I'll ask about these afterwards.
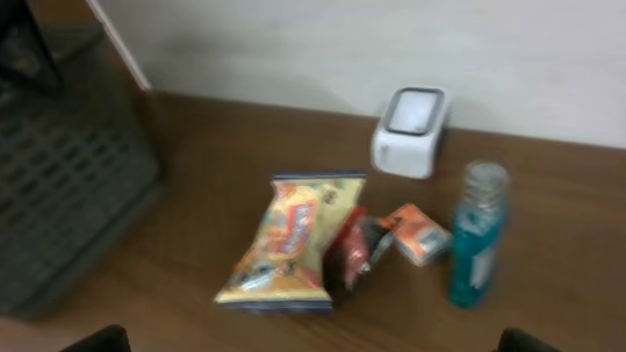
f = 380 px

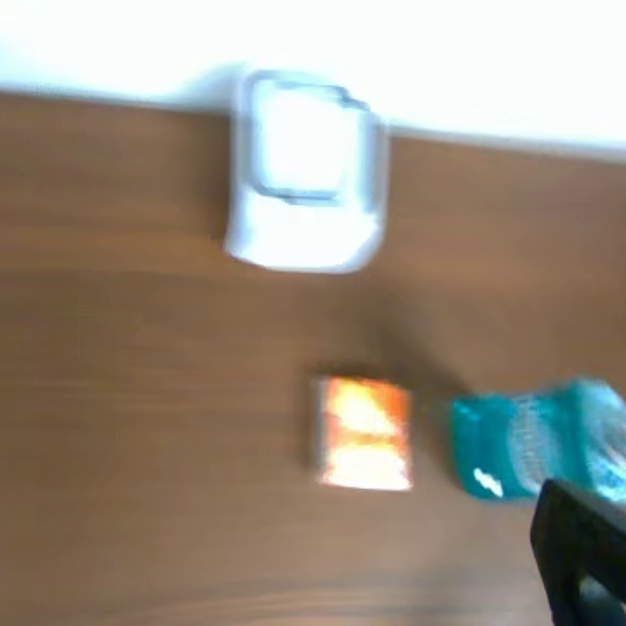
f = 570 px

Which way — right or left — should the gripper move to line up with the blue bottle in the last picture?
right
